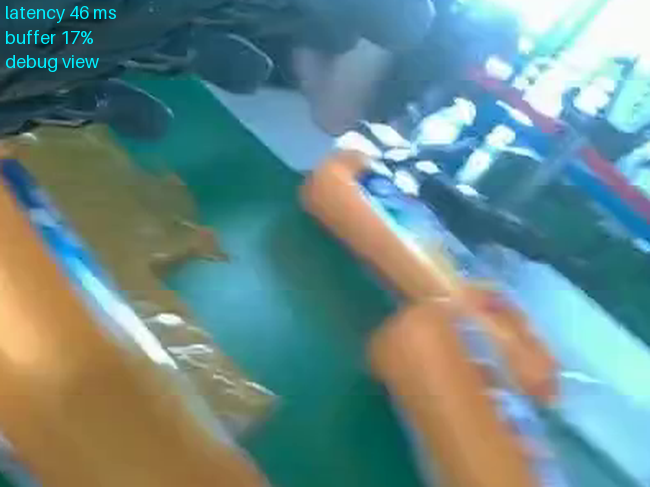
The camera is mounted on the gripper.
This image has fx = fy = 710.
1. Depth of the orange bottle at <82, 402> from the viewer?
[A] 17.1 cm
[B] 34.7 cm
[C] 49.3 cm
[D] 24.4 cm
D
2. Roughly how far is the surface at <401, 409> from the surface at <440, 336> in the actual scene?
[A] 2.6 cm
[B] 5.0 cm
B
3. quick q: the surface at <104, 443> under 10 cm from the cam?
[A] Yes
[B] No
B
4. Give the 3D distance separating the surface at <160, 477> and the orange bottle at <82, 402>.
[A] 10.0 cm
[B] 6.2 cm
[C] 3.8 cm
C
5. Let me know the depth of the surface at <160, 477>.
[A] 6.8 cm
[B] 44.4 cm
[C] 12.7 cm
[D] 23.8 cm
D
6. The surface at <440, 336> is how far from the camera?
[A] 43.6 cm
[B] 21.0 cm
A
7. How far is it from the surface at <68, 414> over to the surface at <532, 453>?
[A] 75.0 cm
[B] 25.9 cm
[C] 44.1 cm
B
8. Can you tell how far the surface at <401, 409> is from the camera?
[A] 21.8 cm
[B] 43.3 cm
B
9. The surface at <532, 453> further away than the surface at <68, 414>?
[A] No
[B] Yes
B
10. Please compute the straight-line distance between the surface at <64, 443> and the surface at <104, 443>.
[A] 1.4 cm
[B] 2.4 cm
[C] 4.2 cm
A
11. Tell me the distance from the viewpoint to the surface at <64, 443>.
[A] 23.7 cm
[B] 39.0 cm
A
